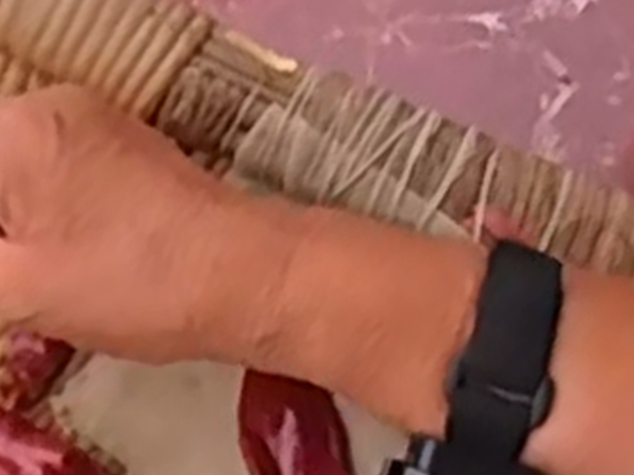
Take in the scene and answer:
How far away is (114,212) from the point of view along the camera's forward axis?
0.378m

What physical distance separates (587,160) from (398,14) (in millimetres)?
190

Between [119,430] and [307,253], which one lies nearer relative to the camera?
[307,253]

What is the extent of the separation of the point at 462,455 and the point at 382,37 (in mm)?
719

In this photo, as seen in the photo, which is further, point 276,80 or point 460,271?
point 276,80

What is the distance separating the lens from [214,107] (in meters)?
0.449

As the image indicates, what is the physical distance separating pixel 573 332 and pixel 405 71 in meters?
0.677

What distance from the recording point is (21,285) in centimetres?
38.6

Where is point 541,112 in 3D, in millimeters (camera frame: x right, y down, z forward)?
(167, -93, 1023)

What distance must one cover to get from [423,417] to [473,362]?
2.1 cm

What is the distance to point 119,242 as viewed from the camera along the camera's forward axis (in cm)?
37.7

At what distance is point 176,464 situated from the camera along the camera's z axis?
1.482ft

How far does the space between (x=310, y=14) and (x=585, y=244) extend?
2.261 feet

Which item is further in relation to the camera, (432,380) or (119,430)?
(119,430)

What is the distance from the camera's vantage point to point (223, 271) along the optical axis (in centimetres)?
37.8

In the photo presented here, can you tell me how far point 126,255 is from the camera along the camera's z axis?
0.378 metres

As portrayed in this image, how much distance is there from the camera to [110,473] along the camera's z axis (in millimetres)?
454

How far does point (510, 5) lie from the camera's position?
41.96 inches

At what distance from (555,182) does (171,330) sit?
0.137 m

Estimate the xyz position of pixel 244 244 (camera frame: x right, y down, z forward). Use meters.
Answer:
(-0.020, 0.002, 0.381)

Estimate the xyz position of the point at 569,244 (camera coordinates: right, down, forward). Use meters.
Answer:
(0.080, 0.002, 0.438)
